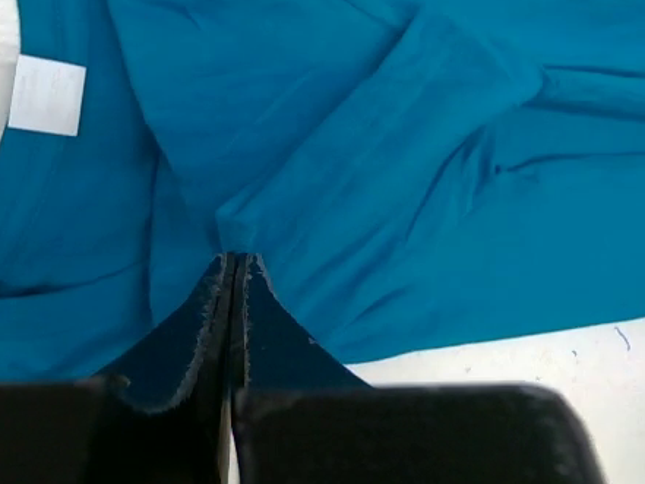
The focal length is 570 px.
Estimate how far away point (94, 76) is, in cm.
21.7
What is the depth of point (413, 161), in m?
0.278
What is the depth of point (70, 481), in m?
0.031
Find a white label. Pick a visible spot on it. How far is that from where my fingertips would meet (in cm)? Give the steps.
Where the fingertips would meet: pixel (239, 258), depth ≈ 14.8 cm
White label: pixel (46, 94), depth ≈ 20.2 cm
Forward = object depth - fingertip depth = 20.2 - 14.8 = 5.4 cm
Right of the fingertips ≈ -7.2 cm
Down from the fingertips ≈ -4.9 cm
Straight-line distance = √(forward² + right² + down²) = √(5.4² + (-7.2)² + (-4.9)²) = 10.2 cm
